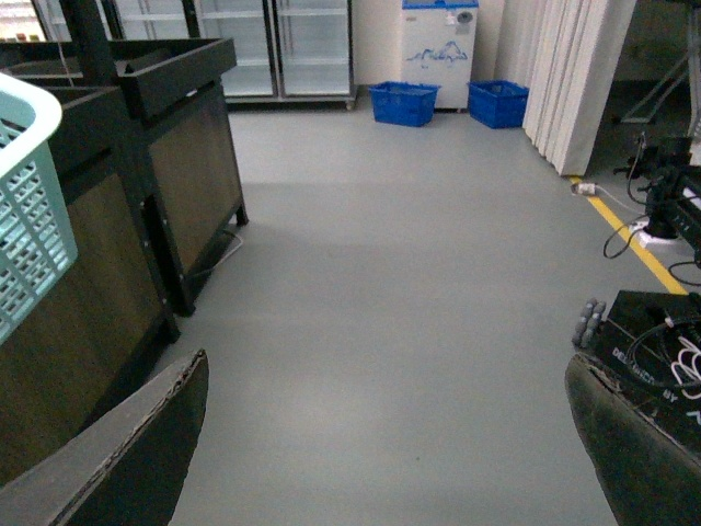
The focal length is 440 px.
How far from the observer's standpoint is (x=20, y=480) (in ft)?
0.20

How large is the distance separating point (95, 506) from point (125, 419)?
14 millimetres

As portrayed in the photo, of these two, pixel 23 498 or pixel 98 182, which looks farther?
pixel 98 182

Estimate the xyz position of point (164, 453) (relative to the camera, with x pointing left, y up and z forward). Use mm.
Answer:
(34, -34, 80)

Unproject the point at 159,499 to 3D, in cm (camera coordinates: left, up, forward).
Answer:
(3.5, -4.2, 7.9)

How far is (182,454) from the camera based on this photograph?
0.283ft

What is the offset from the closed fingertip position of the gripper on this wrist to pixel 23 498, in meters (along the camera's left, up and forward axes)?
(0.052, -0.009, -0.041)

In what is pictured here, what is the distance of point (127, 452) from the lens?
2.70 inches

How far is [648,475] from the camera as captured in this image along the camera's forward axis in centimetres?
7.5

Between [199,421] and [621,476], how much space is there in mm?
85

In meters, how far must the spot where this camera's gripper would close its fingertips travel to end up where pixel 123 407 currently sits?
0.05

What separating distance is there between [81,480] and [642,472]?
3.61 inches

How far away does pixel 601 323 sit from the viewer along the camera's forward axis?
113.4cm

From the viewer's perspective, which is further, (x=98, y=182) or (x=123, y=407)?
(x=98, y=182)

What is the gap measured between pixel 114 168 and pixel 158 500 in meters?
1.05

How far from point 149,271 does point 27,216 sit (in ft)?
2.61

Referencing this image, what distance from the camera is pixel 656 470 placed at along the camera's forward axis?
0.07 m

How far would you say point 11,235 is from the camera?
0.33 m

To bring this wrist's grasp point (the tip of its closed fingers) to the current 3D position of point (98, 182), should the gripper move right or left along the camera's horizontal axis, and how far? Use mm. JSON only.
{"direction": "left", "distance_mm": 546}

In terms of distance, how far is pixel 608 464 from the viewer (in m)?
0.09

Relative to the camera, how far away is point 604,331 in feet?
3.47

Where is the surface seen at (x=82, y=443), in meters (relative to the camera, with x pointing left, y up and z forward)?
(0.043, -0.028, 0.069)
